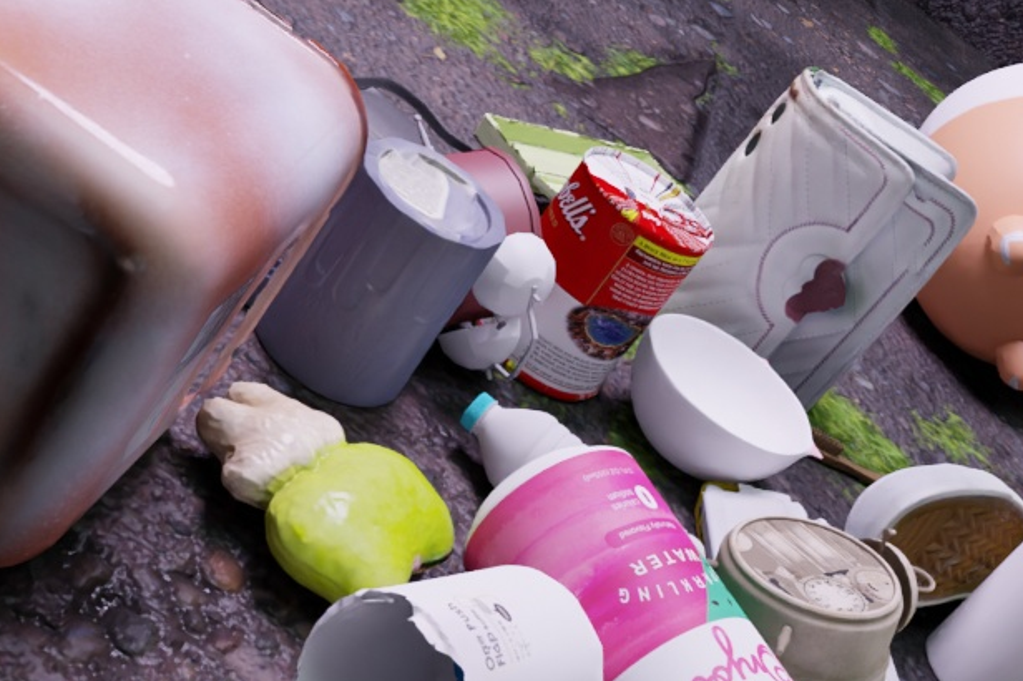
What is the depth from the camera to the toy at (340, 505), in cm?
62.6
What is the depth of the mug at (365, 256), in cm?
72.8
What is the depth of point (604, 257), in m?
0.81
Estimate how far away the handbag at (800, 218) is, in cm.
97.3
